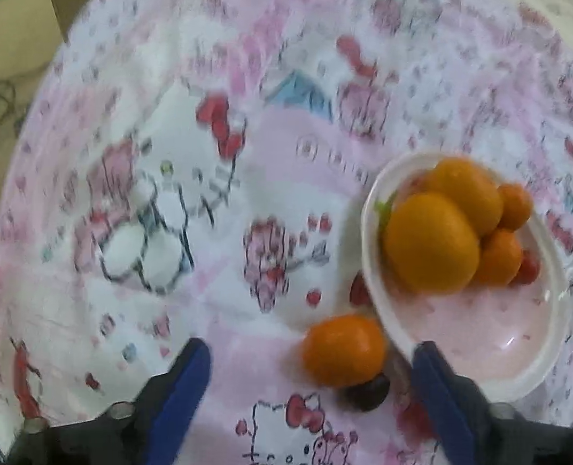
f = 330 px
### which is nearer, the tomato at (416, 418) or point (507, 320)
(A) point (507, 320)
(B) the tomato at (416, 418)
(B)

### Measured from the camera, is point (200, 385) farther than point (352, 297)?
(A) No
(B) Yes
(A)

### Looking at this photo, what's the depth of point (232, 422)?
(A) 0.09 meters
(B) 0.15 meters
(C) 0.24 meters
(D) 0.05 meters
(B)

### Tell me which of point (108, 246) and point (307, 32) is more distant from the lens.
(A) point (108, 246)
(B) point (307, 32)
(B)

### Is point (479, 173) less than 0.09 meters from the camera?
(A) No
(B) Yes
(A)

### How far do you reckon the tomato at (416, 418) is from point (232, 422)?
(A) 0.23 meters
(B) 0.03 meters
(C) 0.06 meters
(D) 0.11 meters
(D)

